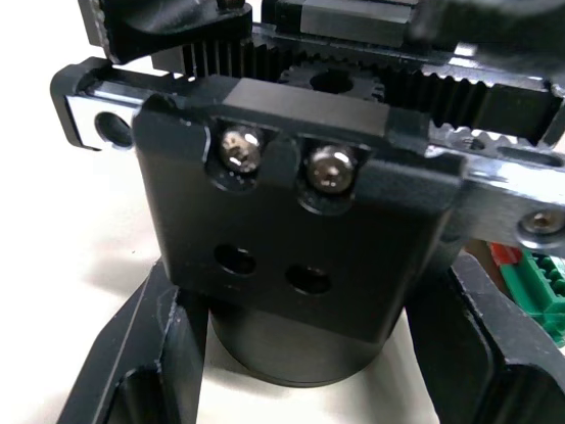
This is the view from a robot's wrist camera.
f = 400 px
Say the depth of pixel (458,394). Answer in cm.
6.6 cm
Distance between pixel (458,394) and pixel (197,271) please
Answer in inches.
1.9 in
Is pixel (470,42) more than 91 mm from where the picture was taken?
no
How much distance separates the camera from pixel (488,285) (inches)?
2.7 in
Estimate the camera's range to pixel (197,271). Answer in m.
0.062 m
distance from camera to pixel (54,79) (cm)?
6.3 cm
